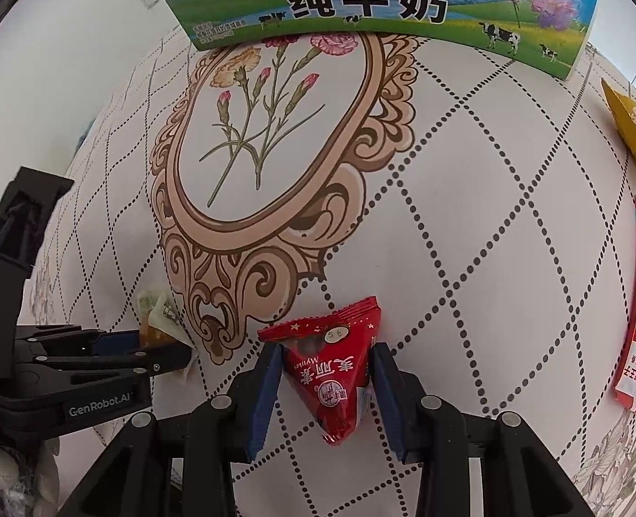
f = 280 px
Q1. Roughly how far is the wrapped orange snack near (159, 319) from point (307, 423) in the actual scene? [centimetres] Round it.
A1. About 11 cm

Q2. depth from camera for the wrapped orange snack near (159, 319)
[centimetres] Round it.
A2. About 15 cm

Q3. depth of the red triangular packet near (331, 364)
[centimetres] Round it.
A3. About 10 cm

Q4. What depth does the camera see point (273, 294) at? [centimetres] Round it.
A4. About 13 cm

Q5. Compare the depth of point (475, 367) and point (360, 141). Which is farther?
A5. Point (360, 141)

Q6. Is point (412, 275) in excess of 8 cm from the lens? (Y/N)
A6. Y

